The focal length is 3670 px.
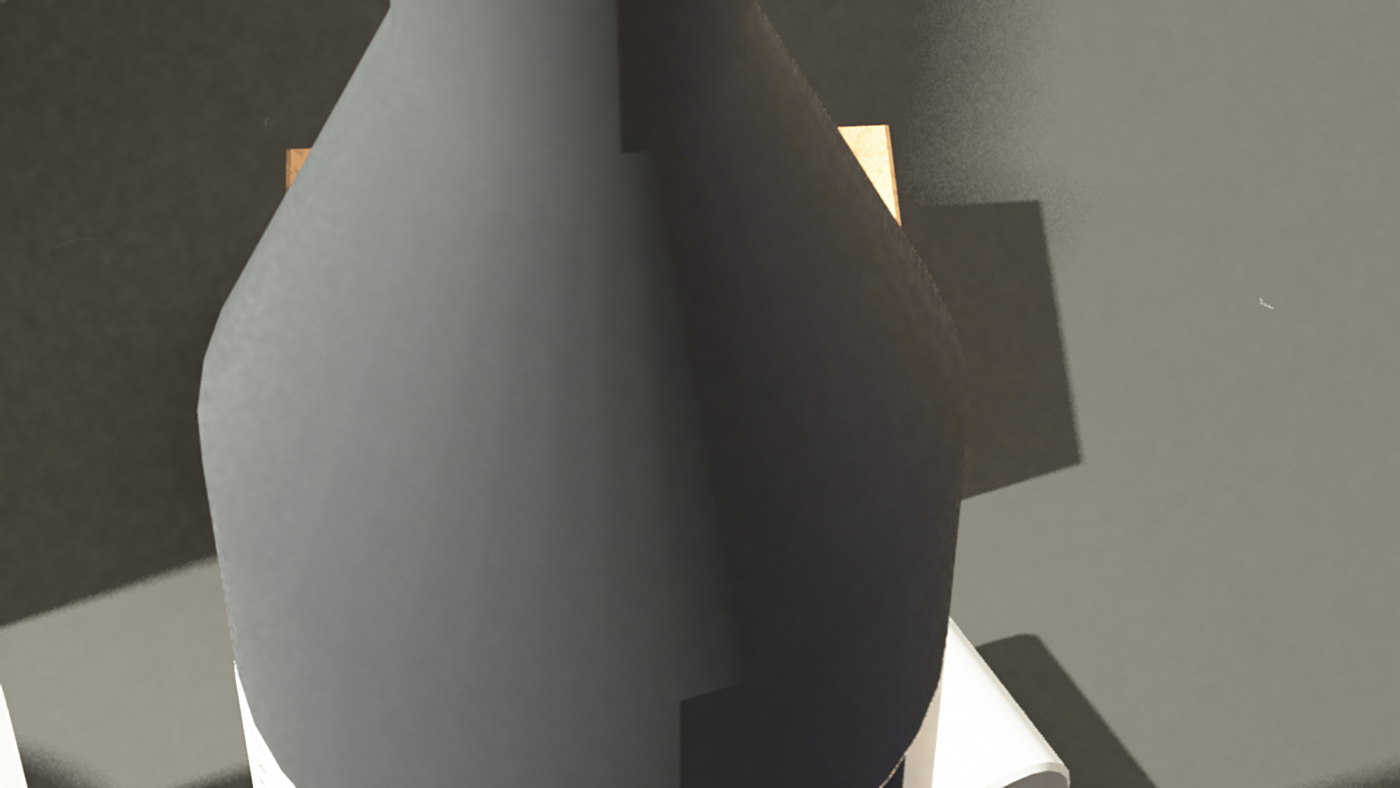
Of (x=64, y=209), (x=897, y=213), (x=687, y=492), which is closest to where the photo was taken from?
(x=687, y=492)

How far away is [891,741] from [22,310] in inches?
10.96

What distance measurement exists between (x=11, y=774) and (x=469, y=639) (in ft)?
0.398

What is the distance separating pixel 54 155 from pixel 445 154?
1.083 feet

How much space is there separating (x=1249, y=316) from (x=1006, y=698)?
10.5 centimetres

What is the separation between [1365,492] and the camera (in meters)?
0.589

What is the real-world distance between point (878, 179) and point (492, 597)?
26.4 cm

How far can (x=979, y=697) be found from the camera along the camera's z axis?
1.751 ft

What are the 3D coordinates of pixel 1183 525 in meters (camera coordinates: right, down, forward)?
(0.077, 0.021, 0.585)

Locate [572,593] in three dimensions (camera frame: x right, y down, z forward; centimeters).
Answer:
(-1.2, 1.8, 33.3)

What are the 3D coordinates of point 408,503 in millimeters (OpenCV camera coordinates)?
(-26, 10, 332)

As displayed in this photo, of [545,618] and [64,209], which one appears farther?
[64,209]

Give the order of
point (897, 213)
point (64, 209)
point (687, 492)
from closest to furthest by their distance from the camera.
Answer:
point (687, 492), point (897, 213), point (64, 209)

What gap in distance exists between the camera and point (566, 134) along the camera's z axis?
310 millimetres

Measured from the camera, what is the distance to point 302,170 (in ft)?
1.132

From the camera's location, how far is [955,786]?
52.4 centimetres

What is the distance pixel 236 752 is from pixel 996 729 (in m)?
0.116

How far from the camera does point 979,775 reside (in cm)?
52.5

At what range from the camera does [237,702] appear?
0.562m

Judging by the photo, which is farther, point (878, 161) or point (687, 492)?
point (878, 161)

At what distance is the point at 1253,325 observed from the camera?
0.611 m

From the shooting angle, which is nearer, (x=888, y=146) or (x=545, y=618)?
(x=545, y=618)

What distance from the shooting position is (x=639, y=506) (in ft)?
1.080
